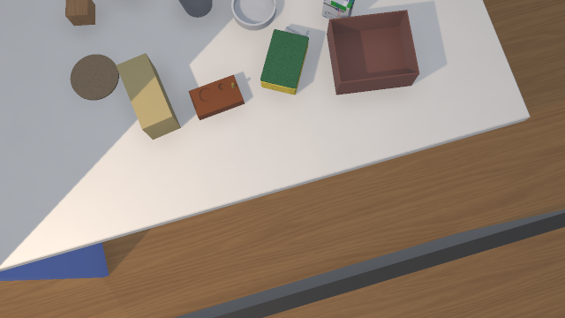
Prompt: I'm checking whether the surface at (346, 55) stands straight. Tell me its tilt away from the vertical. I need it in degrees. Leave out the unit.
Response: 90

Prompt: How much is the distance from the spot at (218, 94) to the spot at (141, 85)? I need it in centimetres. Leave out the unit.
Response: 13.2

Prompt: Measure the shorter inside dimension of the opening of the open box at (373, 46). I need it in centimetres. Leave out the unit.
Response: 11.4

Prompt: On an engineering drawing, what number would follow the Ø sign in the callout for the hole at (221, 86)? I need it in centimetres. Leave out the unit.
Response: 1.2

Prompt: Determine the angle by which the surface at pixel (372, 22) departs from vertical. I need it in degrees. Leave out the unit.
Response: 0

